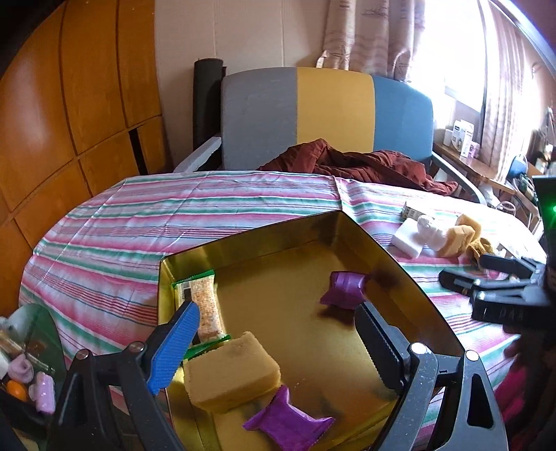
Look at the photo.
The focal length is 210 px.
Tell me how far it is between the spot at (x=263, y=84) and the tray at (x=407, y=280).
40.5 inches
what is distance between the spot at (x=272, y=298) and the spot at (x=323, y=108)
36.7 inches
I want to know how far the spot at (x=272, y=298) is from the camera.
10.6 inches
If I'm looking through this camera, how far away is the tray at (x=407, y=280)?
8.6 inches
